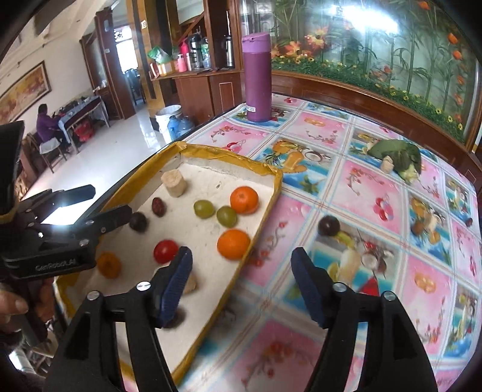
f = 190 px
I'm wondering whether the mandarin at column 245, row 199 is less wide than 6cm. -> Yes
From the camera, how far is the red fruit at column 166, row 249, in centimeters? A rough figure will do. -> The depth is 18cm.
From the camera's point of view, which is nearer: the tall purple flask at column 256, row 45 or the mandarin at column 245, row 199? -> The mandarin is nearer the lens.
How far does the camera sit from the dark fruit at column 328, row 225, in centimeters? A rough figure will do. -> 19cm or so.
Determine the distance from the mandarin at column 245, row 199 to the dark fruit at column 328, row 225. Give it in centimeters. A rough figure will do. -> roughly 10cm
